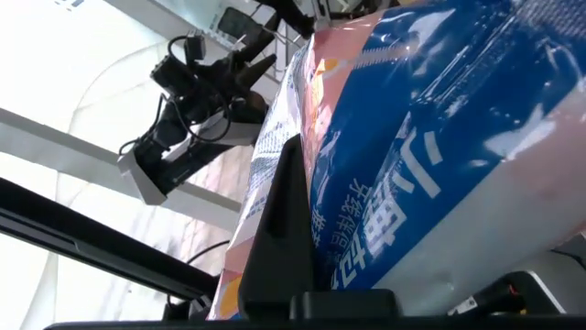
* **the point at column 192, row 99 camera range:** 54.4 centimetres
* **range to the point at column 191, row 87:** 53.2 centimetres
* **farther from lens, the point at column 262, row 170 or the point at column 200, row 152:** The point at column 200, row 152
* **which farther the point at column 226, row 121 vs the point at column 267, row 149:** The point at column 226, row 121
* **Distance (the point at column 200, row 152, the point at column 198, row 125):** 6.1 centimetres
